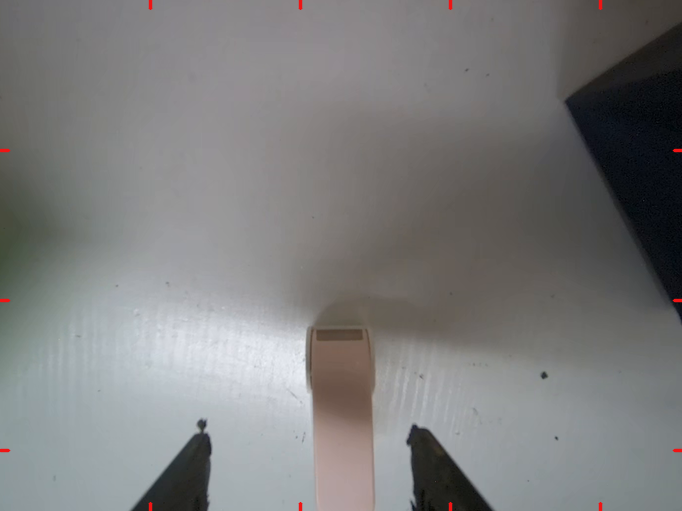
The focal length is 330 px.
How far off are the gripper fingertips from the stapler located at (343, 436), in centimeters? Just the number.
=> 2.9
